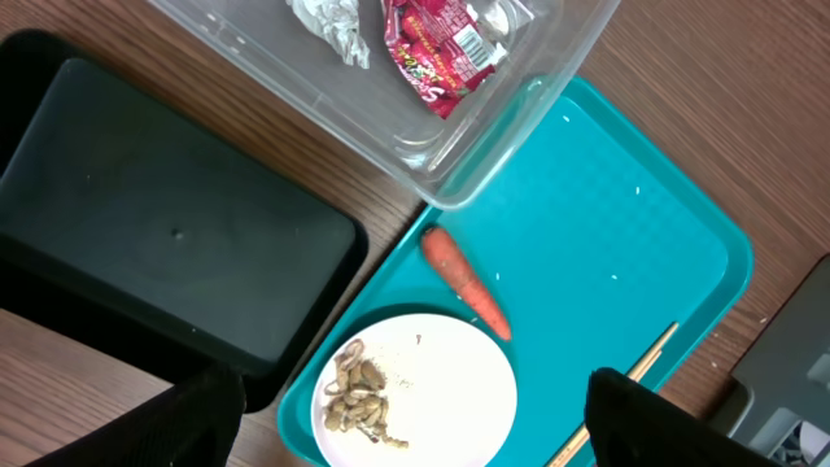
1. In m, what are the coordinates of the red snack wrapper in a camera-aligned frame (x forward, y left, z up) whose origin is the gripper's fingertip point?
(0.215, -0.017, 0.172)
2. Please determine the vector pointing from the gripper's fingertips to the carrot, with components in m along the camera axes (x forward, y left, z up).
(0.247, -0.022, 0.019)
